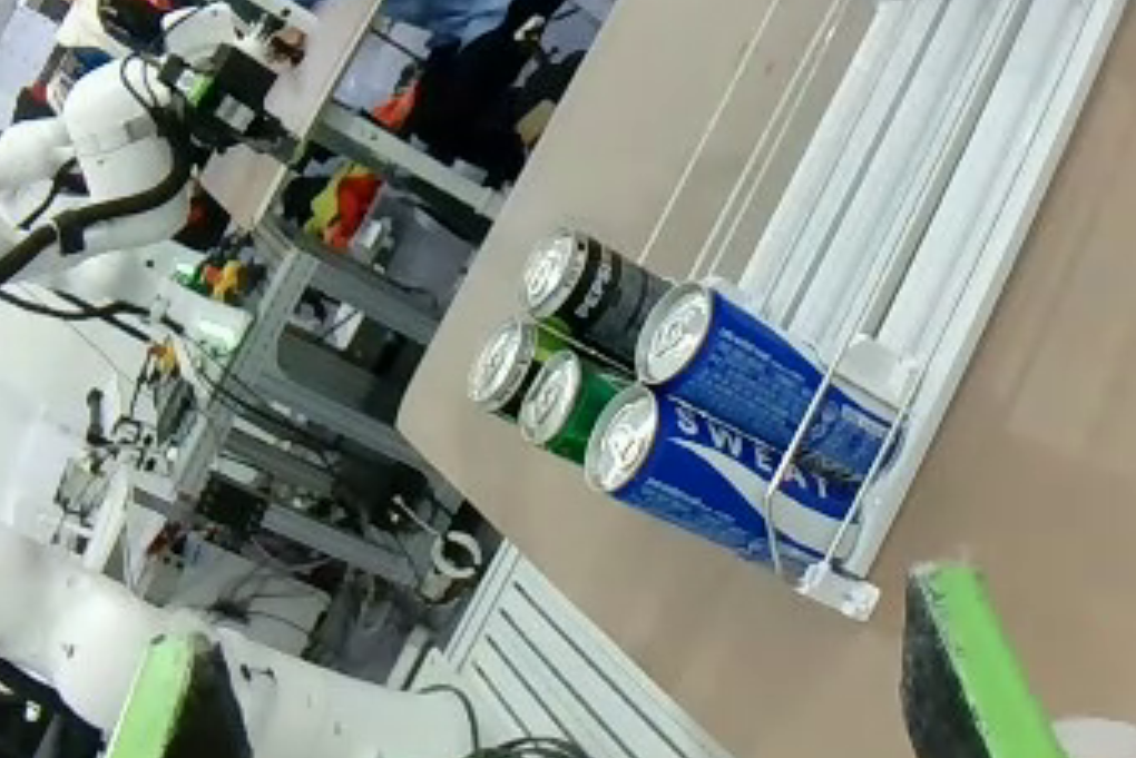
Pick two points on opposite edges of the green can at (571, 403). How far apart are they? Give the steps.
Physical size ≈ 4.8 cm
Edge pixels: (548, 450), (591, 363)
Size in pixels = sqrt((591 - 548)^2 + (450 - 363)^2) = 97 px
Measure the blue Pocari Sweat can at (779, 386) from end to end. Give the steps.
Physical size ≈ 13.0 cm
Edge pixels: (650, 321), (882, 439)
Size in pixels = sqrt((882 - 650)^2 + (439 - 321)^2) = 260 px
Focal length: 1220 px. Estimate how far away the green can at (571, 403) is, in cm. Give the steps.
Depth = focal length * physical size / size in pixels = 1220 * 4.8 / 97 = 60.4 cm
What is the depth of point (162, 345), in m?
2.778
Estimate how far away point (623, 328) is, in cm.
68.2
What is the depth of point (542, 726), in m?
0.994
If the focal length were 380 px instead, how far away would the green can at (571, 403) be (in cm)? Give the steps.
Depth = focal length * physical size / size in pixels = 380 * 4.8 / 97 = 18.8 cm
